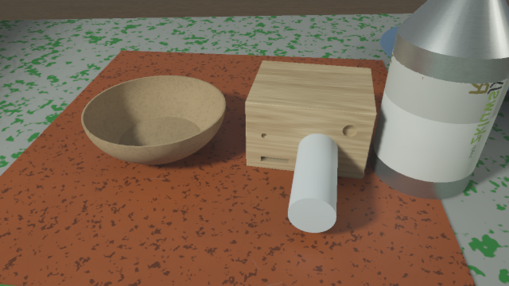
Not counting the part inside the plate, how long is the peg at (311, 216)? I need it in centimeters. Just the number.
6.4
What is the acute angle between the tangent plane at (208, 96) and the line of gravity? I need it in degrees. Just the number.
22
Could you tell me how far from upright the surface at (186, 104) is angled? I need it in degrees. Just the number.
43
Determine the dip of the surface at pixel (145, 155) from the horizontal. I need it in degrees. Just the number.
72
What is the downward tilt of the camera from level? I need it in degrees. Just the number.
35
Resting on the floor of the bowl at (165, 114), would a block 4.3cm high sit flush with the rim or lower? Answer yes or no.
no
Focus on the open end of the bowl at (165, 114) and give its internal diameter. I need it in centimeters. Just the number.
10.3
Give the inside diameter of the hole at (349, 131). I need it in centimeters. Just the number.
0.9
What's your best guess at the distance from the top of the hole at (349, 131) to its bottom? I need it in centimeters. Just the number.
0.3
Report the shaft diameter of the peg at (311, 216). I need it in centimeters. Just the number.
2.7
